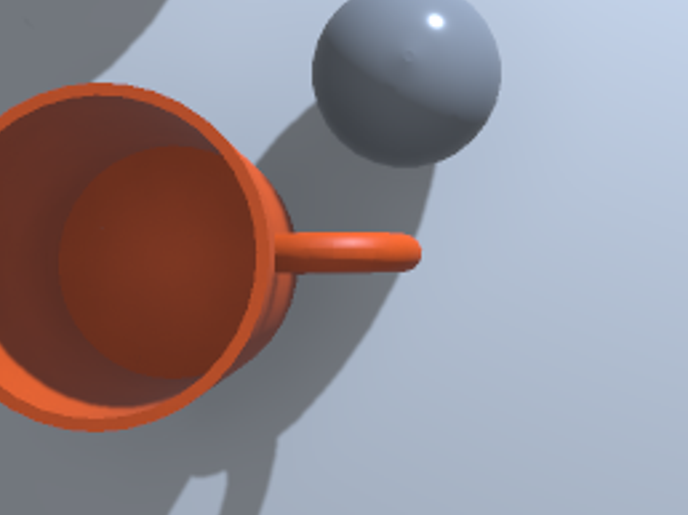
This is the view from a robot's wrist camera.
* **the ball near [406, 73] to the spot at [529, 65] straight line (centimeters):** 7.0
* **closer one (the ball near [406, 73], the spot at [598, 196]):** ball near [406, 73]
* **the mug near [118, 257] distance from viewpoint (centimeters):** 36.2
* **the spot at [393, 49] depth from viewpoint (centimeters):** 31.0
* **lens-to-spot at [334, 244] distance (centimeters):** 27.3
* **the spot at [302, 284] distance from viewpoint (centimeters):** 36.5
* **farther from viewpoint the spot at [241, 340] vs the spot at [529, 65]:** spot at [529, 65]
